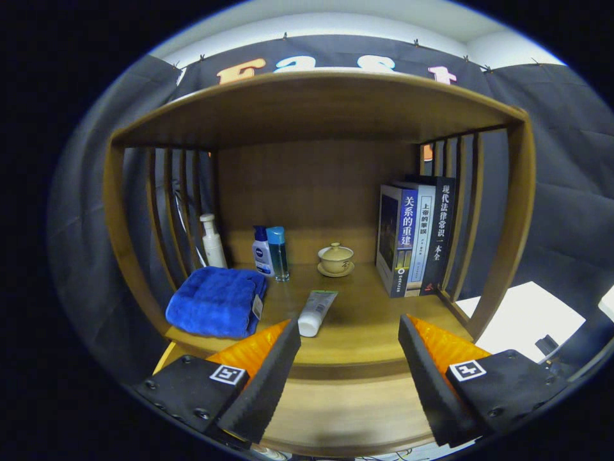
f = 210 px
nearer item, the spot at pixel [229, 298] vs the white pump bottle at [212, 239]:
the spot at pixel [229, 298]
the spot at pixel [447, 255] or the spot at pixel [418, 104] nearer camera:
the spot at pixel [418, 104]
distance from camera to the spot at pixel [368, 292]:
40.2 cm
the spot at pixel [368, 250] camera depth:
54.0 cm
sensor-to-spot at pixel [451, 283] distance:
32.1 cm
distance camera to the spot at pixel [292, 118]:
28.4 cm
